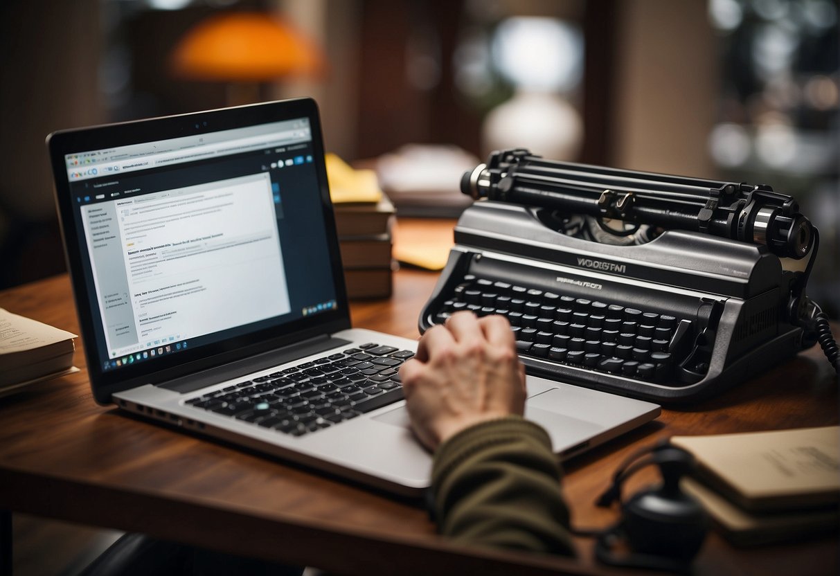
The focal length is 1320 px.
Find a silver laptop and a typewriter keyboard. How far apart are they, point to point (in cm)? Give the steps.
Silver laptop: pixel (249, 296), depth: about 105.5 cm
Typewriter keyboard: pixel (582, 328), depth: about 105.8 cm
Difference across the image: about 26.8 cm
Depth difference = 105.8 - 105.5 = 0.3 cm
Distance = sqrt(difference across the image^2 + depth difference^2) = sqrt(26.8^2 + 0.3^2) = 26.8 cm
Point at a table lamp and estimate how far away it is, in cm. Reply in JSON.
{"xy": [245, 53], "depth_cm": 246.8}
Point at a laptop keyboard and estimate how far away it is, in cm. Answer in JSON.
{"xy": [314, 391], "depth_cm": 97.2}
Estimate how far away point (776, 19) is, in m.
3.00
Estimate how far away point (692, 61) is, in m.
3.02
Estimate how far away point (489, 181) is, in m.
1.21
